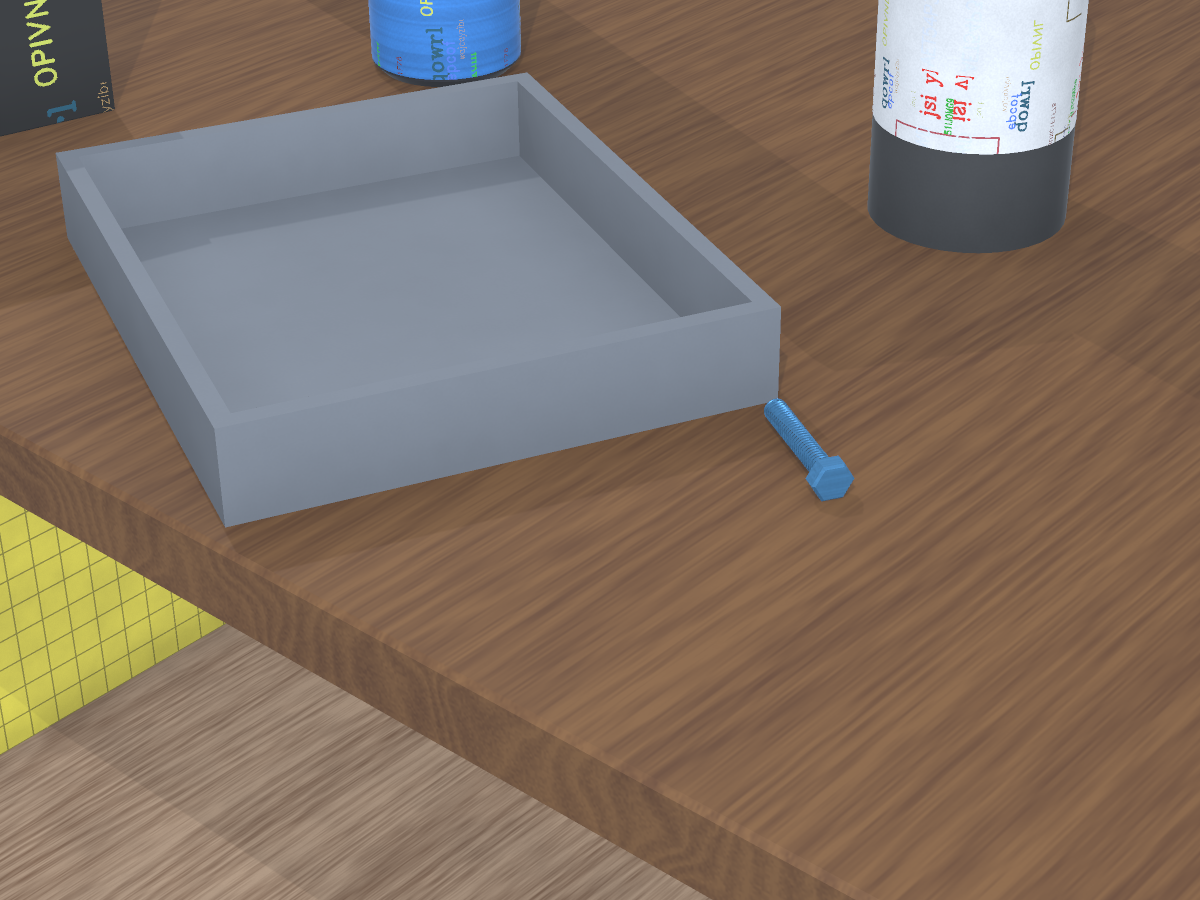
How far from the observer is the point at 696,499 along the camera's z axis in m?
0.725

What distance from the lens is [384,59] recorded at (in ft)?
3.327

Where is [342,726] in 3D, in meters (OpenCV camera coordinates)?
(-0.195, 0.209, 1.767)

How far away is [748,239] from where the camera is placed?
0.881m

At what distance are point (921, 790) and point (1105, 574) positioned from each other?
118 mm

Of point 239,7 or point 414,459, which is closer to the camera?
point 414,459

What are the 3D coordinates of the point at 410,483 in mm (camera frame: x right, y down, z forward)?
(-60, 11, 733)

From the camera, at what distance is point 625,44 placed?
105.3cm

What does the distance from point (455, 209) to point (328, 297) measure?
84 mm

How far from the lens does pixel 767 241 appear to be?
0.879 meters

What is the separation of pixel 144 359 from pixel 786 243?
0.247m

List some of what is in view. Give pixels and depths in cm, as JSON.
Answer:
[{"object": "tray", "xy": [405, 289], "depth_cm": 84.2}]

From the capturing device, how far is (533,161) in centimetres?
92.8

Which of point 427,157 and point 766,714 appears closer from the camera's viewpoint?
point 766,714

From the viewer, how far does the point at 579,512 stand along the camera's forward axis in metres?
0.719

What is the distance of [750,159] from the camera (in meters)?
0.944

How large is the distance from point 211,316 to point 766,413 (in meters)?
0.206
